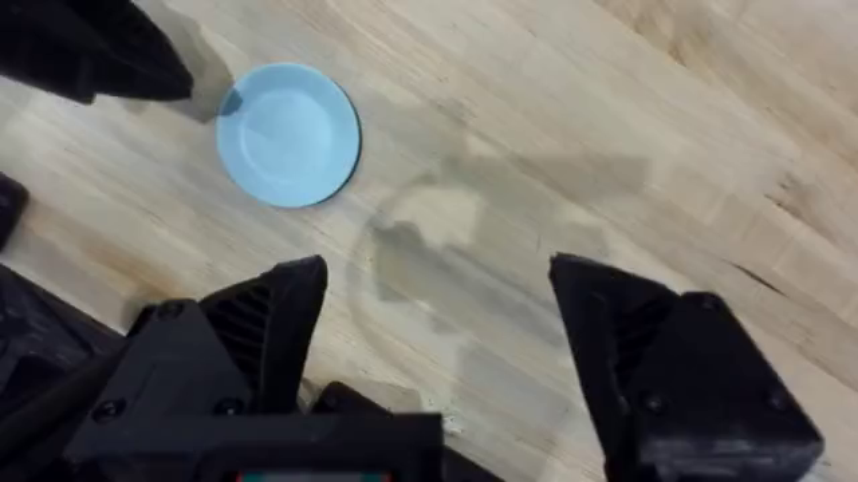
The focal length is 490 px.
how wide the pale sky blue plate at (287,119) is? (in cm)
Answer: The pale sky blue plate at (287,119) is approximately 11.5 centimetres in width.
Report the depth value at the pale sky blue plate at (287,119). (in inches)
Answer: The camera is separated from the pale sky blue plate at (287,119) by 15.5 inches.
